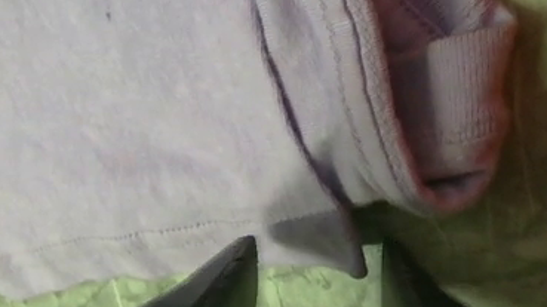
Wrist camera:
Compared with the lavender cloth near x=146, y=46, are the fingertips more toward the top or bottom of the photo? Bottom.
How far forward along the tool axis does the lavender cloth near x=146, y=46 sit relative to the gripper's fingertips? Approx. 1.6 in.
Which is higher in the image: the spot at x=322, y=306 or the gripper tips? The gripper tips.
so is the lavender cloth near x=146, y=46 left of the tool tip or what yes
